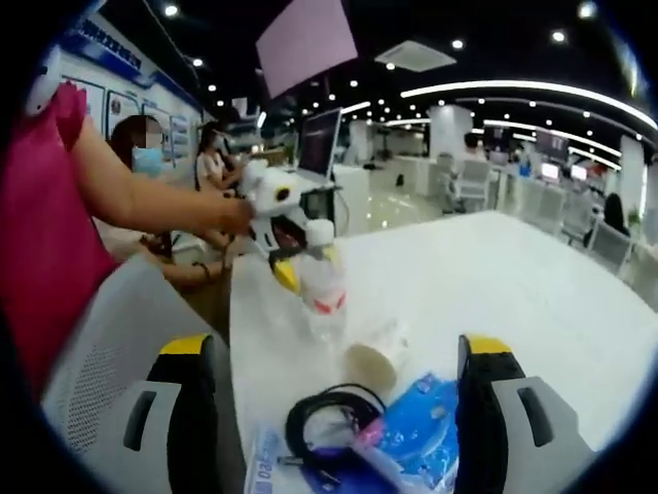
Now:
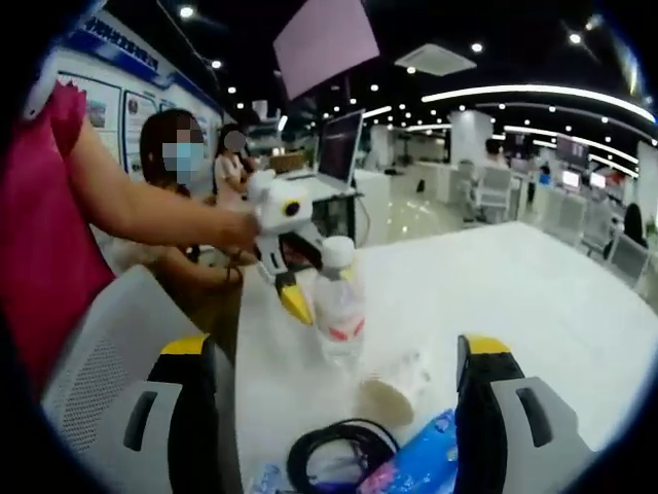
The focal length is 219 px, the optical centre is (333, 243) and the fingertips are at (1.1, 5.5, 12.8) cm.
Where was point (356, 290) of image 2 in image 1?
[338, 269]
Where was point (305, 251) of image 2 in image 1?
[294, 233]
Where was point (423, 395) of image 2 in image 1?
[403, 360]
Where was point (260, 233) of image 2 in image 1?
[254, 216]
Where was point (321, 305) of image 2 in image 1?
[306, 281]
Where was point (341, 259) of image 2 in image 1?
[323, 238]
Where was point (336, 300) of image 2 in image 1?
[320, 275]
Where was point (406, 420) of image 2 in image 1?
[390, 383]
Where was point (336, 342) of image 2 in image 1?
[321, 315]
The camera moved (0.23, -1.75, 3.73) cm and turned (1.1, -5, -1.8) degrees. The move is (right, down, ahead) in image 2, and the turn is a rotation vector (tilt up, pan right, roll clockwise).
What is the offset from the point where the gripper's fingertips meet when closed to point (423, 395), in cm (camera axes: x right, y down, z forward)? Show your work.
Same point in image 1: (403, 360)
Lens distortion: too large to triangulate
Estimated depth ≈ 16.6 cm
Right of the camera ≈ 9.0 cm
Down from the camera ≈ 15.3 cm
Offset = (right, down, depth) − fingertips = (9.0, 15.3, 16.6) − (1.1, 5.5, 12.8) = (7.9, 9.8, 3.8) cm
If I closed now, would that point be between the fingertips? no
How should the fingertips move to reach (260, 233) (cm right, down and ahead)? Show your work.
Same point in image 1: (254, 216)
Lens distortion: too large to triangulate
Estimated depth ≈ 27.3 cm
Right of the camera ≈ -9.5 cm
Down from the camera ≈ -1.3 cm
Offset = (right, down, depth) − fingertips = (-9.5, -1.3, 27.3) − (1.1, 5.5, 12.8) = (-10.6, -6.8, 14.5) cm
If I closed now, would that point be between the fingertips? no
